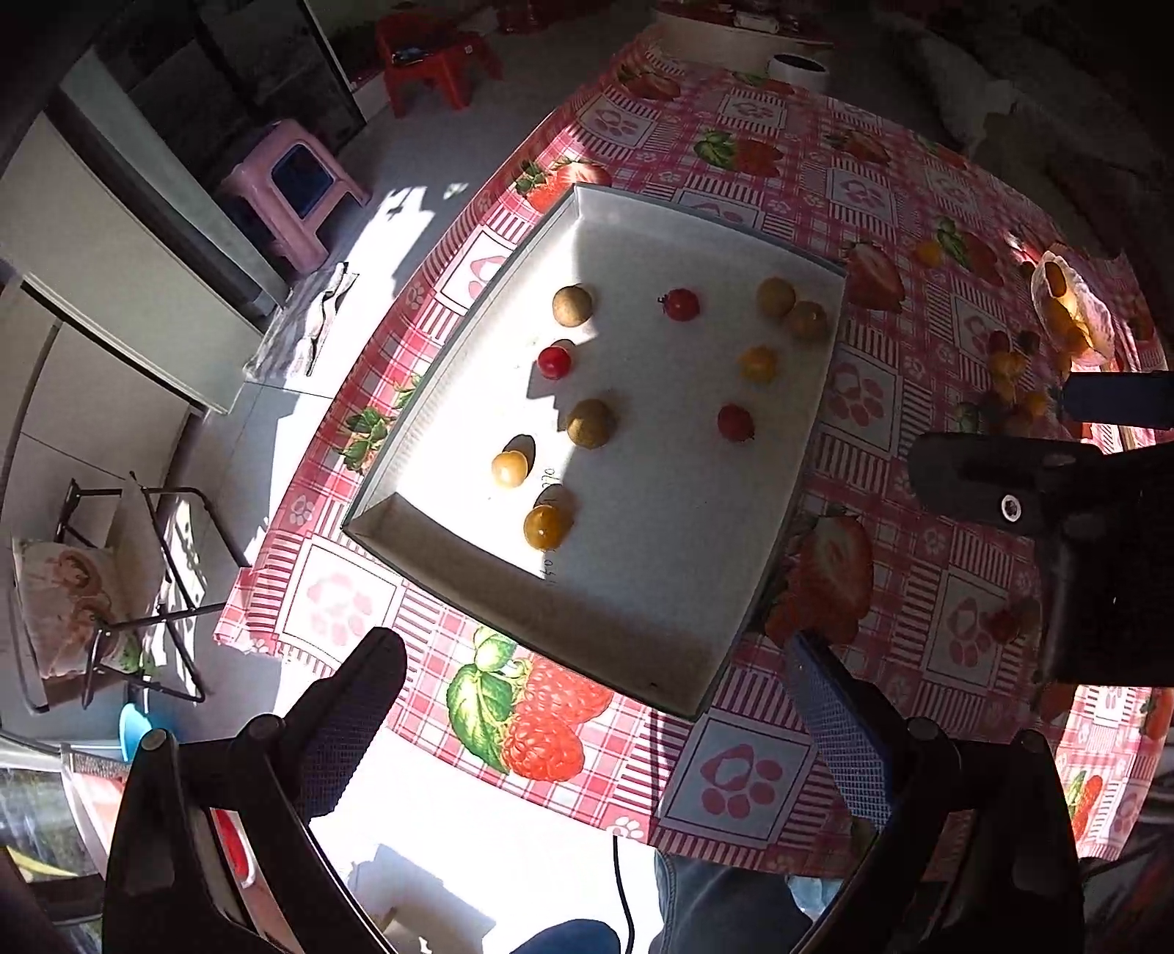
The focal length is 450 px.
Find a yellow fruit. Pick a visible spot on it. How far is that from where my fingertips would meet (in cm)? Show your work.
Where the fingertips would meet: at (590, 618), depth ≈ 13.1 cm
Yellow fruit: at (544, 528), depth ≈ 22.9 cm
Forward = object depth - fingertip depth = 22.9 - 13.1 = 9.8 cm
Right of the fingertips ≈ -2.4 cm
Down from the fingertips ≈ -2.1 cm
Total distance = √(forward² + right² + down²) = √(9.8² + (-2.4)² + (-2.1)²) = 10.3 cm
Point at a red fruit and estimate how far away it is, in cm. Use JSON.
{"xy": [540, 746], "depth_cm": 21.9}
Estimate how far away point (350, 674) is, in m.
0.08
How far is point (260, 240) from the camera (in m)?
0.93
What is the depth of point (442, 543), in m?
0.25
